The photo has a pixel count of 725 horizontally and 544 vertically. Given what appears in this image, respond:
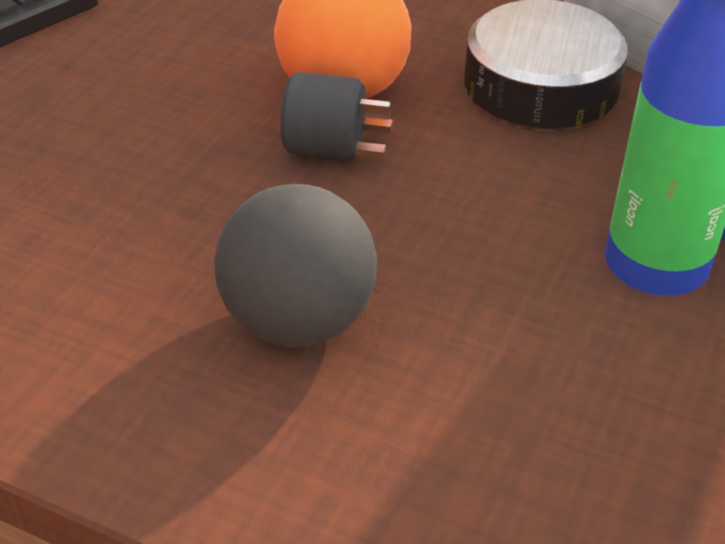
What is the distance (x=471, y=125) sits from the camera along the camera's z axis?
57.0 centimetres

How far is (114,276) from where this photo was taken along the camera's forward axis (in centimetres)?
48.4

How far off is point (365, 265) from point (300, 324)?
0.035m

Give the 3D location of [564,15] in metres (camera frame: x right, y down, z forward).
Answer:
(0.111, -0.140, 0.586)

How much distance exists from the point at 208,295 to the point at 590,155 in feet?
0.699

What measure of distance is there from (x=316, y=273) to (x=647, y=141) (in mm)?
145

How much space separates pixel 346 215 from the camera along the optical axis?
1.389ft

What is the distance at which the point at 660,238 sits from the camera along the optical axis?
1.495 feet

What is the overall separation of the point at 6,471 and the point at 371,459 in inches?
5.44

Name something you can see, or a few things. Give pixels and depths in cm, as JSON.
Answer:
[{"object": "can", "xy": [544, 65], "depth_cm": 54.9}, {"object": "plug", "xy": [331, 117], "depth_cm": 52.0}]

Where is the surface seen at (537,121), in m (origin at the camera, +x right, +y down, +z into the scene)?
(0.091, -0.079, 0.558)

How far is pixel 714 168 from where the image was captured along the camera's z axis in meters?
0.428

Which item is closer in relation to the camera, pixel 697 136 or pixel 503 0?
pixel 697 136

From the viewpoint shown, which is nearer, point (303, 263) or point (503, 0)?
point (303, 263)

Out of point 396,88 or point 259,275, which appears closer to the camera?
point 259,275

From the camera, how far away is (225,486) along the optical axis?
0.401 m

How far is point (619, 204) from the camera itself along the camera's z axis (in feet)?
1.535

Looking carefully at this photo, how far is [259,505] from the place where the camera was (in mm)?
395
